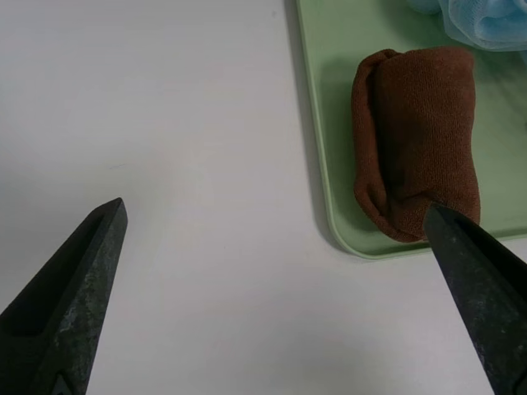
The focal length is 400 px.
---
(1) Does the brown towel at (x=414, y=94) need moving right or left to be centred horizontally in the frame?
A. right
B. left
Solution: B. left
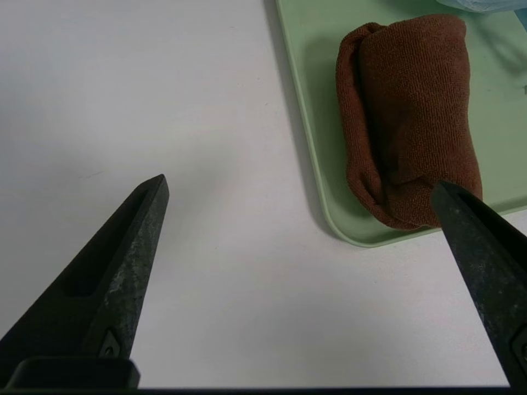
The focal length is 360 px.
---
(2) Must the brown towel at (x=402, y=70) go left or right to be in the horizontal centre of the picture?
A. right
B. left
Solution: B. left
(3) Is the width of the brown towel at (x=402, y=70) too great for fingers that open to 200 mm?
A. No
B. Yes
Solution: A. No
